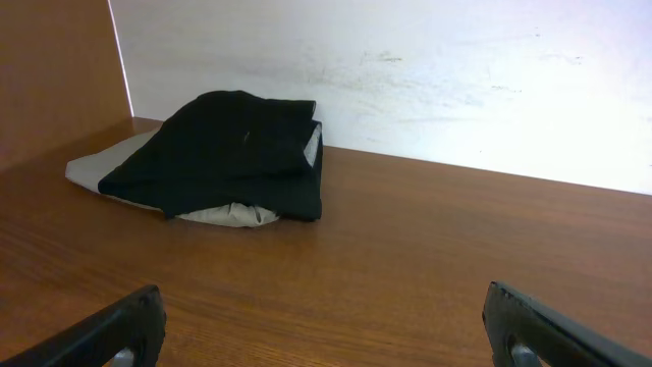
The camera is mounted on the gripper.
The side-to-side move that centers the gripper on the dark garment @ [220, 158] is 14.6 cm to the left.
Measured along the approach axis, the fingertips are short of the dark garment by 34.9 cm.
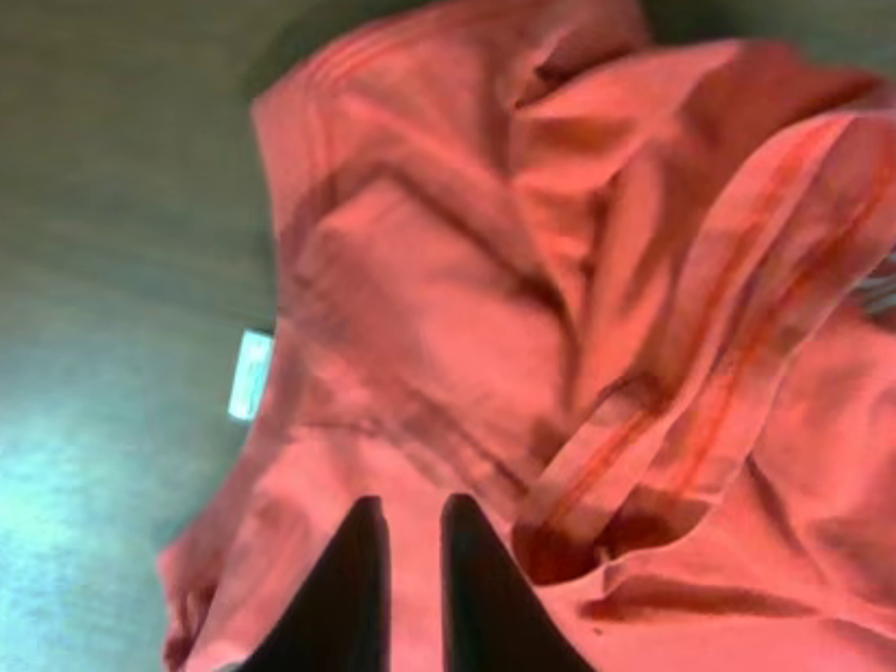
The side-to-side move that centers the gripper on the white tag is 6.0 cm to the left.
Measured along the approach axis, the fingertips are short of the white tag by 15.2 cm.
